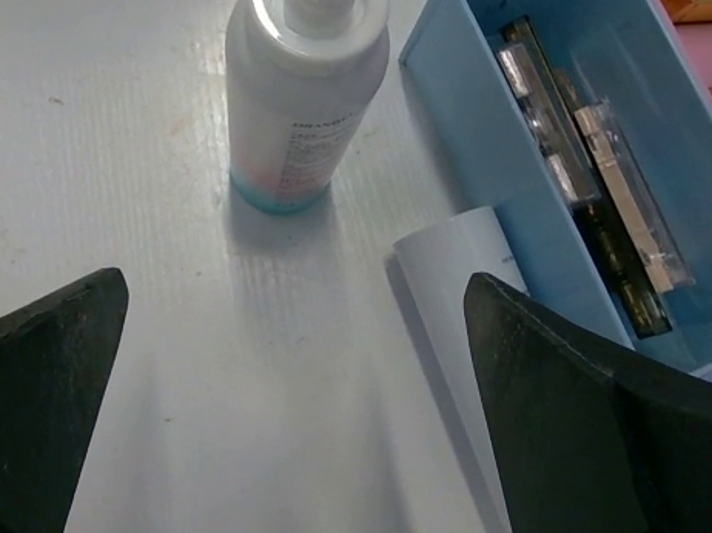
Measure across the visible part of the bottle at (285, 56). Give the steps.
True size ≈ 4.0 cm
Edge pixels: (228, 28), (370, 99)
Apparent size = √((370 - 228)² + (99 - 28)²) = 159 px
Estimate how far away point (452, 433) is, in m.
0.253
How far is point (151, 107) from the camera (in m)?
0.271
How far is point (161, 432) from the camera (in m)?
0.240
